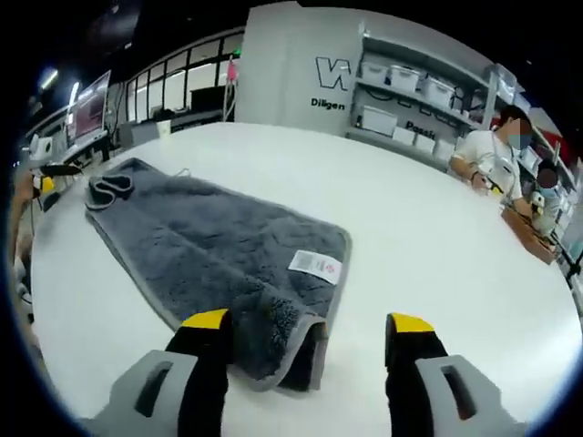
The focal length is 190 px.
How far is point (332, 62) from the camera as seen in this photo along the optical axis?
180.0 cm

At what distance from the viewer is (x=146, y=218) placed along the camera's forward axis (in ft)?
0.646

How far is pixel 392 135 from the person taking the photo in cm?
182.1

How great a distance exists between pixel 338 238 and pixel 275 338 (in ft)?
0.539

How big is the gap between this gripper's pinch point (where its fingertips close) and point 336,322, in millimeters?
41

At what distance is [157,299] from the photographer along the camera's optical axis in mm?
121

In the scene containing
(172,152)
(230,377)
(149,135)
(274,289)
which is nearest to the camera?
(230,377)

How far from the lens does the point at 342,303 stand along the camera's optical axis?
168 millimetres

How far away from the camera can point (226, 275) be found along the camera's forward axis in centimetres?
15.5

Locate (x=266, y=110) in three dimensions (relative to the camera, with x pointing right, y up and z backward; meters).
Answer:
(-0.500, 1.638, -2.329)

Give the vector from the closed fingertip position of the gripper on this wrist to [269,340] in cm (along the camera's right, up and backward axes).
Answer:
(-2.9, -0.5, 3.9)

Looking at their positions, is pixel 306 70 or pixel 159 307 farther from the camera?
pixel 306 70

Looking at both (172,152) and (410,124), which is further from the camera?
(410,124)

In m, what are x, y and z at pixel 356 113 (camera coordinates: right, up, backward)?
(0.705, 1.465, -2.107)

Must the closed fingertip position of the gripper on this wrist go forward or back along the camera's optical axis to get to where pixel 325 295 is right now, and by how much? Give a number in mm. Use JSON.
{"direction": "forward", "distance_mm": 40}

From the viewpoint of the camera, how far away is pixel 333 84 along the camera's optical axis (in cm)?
198.0

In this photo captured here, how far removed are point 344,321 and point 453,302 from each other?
0.149 metres

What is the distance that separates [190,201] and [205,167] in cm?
17.6

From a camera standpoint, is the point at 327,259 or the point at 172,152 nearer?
the point at 327,259

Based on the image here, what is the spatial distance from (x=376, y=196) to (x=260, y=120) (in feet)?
8.640

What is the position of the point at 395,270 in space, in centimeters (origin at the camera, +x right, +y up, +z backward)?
(11.3, -5.3, -20.8)

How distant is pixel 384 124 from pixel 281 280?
220.1 centimetres

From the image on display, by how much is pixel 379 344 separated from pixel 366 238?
14.8 centimetres

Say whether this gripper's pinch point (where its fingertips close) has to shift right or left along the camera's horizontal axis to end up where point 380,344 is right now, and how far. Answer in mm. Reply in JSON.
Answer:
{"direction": "right", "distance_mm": 56}

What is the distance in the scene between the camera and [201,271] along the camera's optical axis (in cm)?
15.4

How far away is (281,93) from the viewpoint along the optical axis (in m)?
2.168

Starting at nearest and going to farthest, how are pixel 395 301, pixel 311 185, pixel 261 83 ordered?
pixel 395 301 → pixel 311 185 → pixel 261 83
